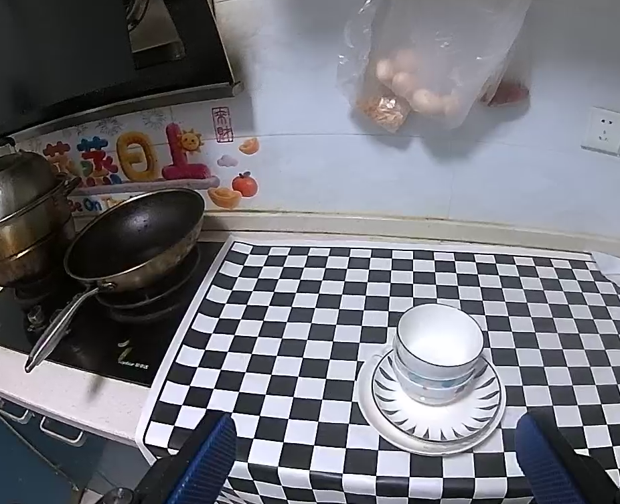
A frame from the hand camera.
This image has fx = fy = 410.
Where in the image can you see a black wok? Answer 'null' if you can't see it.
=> [133, 241]
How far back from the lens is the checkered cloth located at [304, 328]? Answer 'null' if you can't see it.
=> About 67.9 centimeters from the camera.
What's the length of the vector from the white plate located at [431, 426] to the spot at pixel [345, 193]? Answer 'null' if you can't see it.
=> Estimated: 52.0 centimeters.
